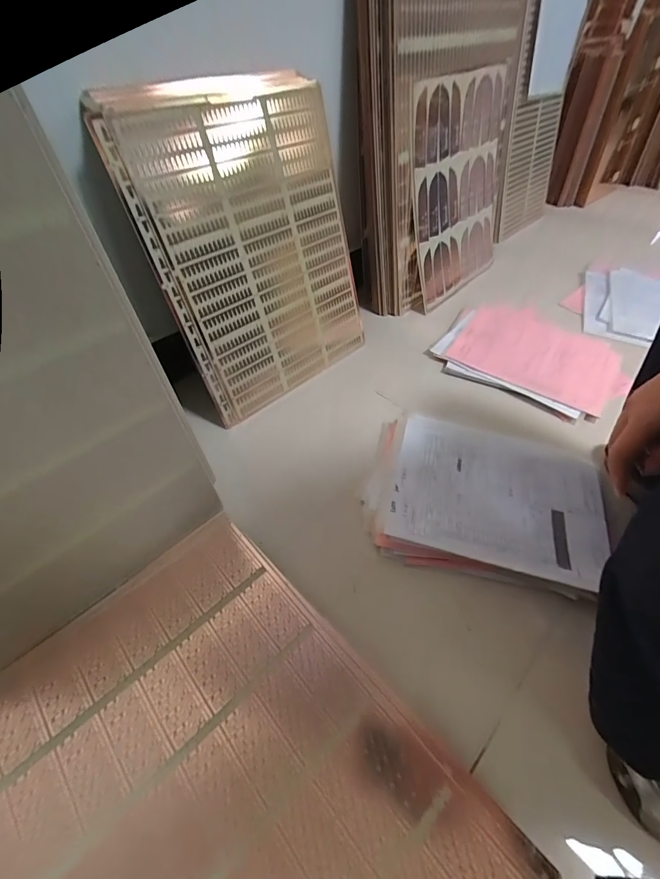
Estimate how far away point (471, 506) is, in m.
0.560
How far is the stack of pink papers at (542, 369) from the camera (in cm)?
82.4
